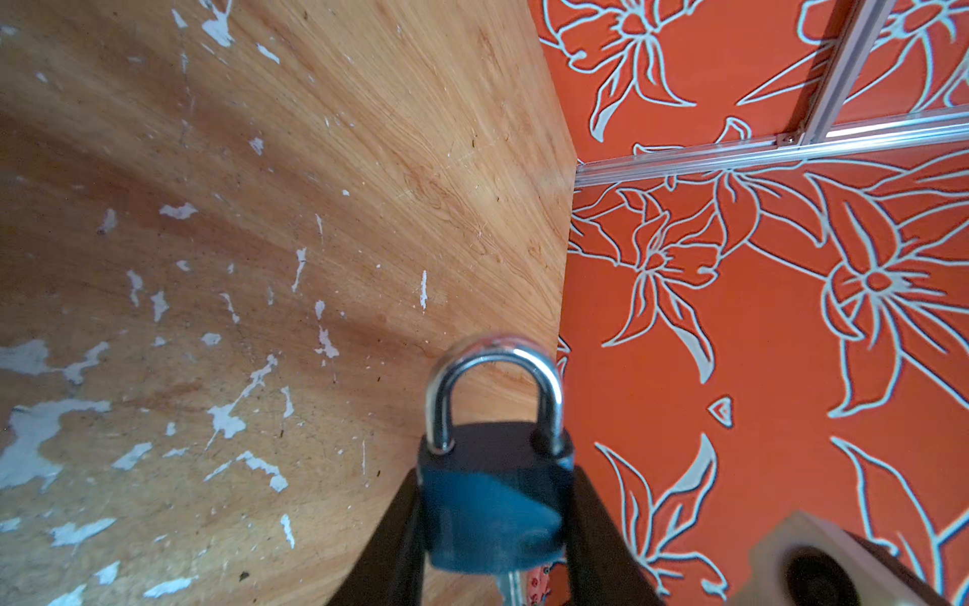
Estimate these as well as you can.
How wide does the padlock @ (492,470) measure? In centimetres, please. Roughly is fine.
4 centimetres
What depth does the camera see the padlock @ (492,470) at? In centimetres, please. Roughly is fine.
8 centimetres
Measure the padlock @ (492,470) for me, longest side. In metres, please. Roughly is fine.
0.05 metres
